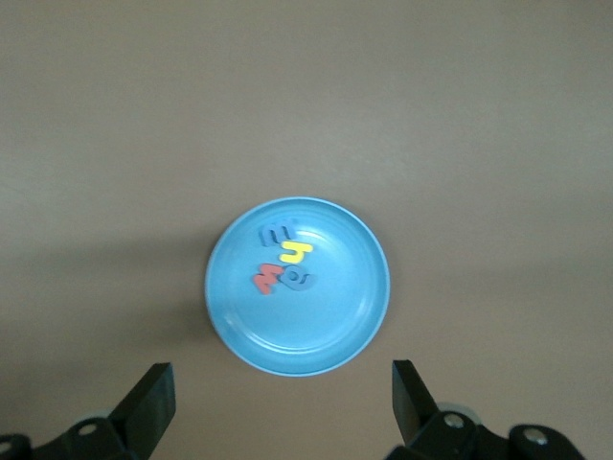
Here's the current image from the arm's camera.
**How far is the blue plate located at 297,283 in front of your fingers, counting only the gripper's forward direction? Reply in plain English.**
Projected onto the approach axis, the distance from the fingertips to the blue plate located at 297,283 comes to 249 mm.

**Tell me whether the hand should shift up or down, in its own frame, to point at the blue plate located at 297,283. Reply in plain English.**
In the gripper frame, the vertical direction toward the blue plate located at 297,283 is down.

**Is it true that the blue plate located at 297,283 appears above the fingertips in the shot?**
Yes.

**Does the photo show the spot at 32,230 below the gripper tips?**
No.

